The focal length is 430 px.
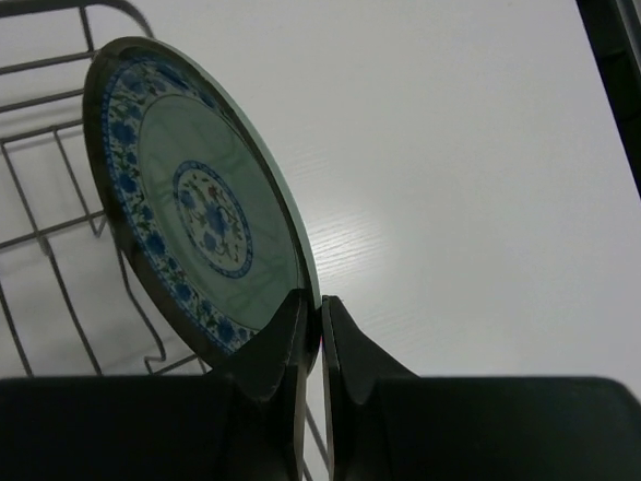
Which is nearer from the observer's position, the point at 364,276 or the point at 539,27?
the point at 364,276

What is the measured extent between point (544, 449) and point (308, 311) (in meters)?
0.104

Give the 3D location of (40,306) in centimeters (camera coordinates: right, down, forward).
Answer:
(-18.1, 4.3, 27.4)

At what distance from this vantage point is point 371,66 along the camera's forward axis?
385mm

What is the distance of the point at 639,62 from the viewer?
24.27 inches

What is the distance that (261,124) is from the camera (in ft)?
1.124

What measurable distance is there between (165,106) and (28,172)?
0.569 ft

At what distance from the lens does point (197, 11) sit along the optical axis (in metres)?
0.338

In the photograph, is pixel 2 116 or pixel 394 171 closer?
pixel 2 116

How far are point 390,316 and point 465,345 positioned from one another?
0.256ft

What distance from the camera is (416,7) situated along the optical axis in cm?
41.1

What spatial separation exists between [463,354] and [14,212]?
1.176 ft

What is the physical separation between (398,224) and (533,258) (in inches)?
5.91

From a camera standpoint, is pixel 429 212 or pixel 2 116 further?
pixel 429 212

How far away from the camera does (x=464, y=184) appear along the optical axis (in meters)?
0.400

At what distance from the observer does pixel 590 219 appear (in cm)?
44.7

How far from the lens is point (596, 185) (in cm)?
45.7

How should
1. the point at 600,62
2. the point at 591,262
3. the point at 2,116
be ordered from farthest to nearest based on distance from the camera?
the point at 600,62
the point at 591,262
the point at 2,116

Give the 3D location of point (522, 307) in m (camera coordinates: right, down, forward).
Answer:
(0.190, 0.063, 0.402)

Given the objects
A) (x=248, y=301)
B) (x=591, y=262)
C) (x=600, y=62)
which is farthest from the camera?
(x=600, y=62)

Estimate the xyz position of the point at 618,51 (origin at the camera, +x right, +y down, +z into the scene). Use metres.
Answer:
(0.444, -0.281, 0.637)

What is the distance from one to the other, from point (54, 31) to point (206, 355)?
10.21 inches

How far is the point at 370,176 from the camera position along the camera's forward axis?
0.368 m
